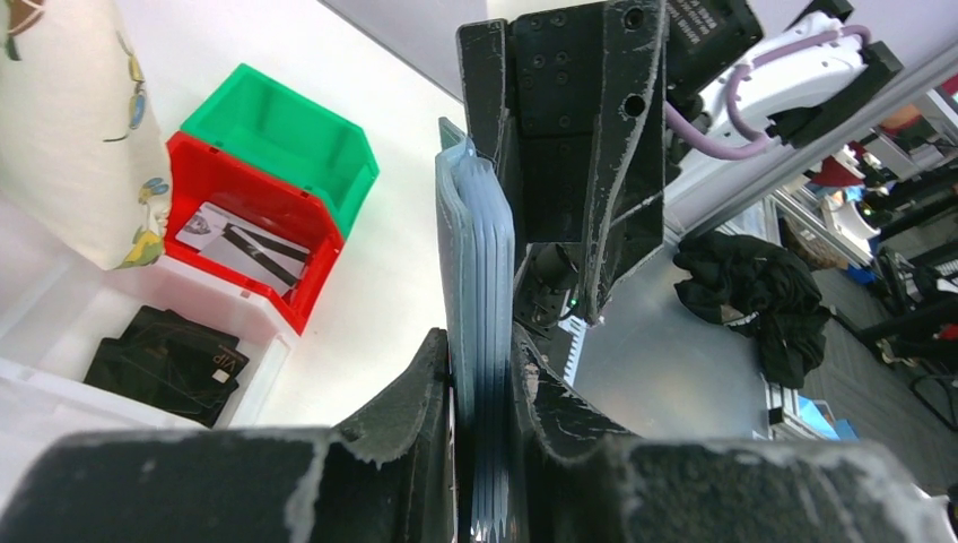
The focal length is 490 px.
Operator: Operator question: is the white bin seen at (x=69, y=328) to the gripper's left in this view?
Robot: Yes.
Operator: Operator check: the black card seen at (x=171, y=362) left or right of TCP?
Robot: Going by the photo, left.
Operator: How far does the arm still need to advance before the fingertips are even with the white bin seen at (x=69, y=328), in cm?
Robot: It's 13.6 cm.
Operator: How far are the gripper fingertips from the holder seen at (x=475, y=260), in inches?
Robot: Around 2.0 in, I'd say.
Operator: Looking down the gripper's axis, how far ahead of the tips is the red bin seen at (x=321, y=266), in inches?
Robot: Close to 9.3 in.
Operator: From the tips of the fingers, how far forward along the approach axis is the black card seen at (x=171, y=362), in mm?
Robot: Around 124 mm to go.
